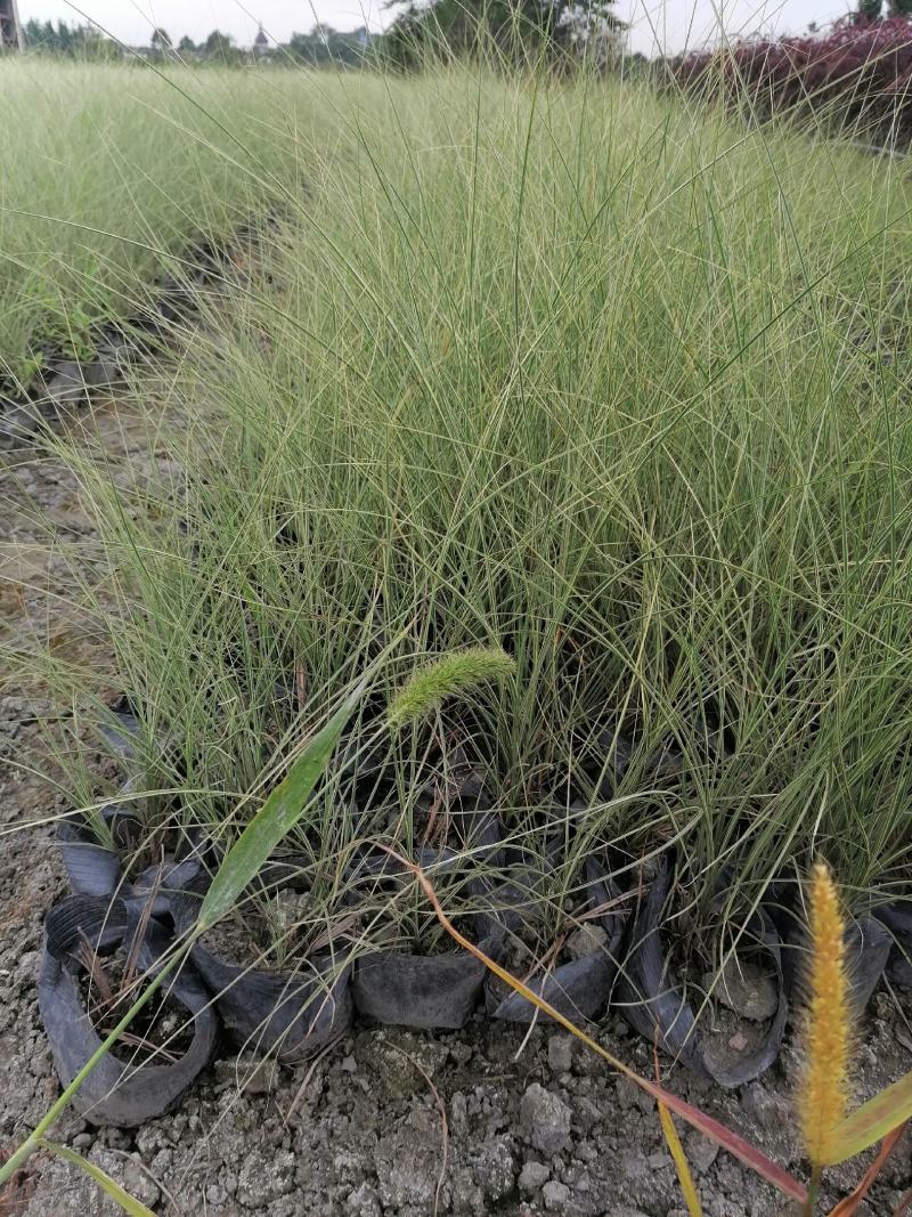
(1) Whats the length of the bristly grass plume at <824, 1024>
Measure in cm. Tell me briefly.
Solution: Looks like 12 cm.
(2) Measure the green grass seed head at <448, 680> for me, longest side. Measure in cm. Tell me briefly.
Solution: 6 cm, roughly.
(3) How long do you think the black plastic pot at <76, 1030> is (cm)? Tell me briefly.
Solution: I'd guess 15 cm.
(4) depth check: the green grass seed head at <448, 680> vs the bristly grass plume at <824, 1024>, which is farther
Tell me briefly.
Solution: The green grass seed head is more distant.
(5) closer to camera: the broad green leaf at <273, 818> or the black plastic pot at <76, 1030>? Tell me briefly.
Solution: The broad green leaf is nearer.
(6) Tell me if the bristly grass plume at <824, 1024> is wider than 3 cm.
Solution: Nope.
